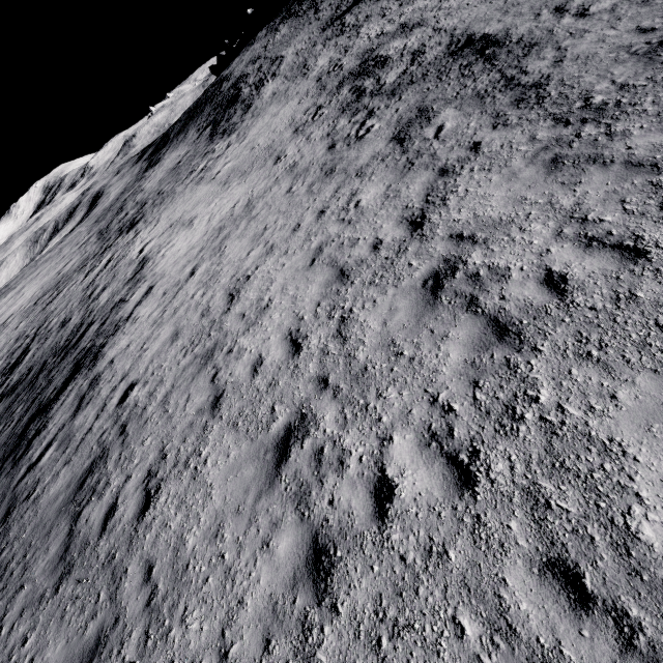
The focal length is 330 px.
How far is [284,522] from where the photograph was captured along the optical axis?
474cm

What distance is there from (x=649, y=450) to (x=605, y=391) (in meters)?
0.72

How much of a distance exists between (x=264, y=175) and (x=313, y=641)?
61.5ft

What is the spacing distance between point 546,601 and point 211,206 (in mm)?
20694

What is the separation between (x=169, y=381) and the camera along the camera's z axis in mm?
8812

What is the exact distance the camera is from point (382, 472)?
452cm

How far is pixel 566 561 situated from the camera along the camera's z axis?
3.14 metres

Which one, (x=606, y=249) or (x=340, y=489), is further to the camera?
(x=606, y=249)

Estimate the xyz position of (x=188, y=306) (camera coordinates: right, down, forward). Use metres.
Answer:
(-4.97, -0.88, 11.48)

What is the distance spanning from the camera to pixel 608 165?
6215 mm

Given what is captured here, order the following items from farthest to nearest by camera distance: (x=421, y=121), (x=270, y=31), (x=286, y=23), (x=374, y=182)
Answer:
(x=270, y=31)
(x=286, y=23)
(x=421, y=121)
(x=374, y=182)

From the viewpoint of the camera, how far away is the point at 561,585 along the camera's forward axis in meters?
3.06

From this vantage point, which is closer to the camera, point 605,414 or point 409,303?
point 605,414

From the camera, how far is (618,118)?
273 inches

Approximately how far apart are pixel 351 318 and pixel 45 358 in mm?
16908

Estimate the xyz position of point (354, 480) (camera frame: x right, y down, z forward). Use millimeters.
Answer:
(327, 2083, 4645)

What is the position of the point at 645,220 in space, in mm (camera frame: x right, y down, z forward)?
(4827, -1710, 5090)

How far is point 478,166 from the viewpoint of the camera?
27.4 feet

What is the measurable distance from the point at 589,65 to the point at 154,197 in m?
33.4

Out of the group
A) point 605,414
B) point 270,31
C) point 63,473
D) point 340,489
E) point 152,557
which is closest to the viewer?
point 605,414

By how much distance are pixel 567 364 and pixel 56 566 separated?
9.73 meters

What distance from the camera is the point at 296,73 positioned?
105 feet
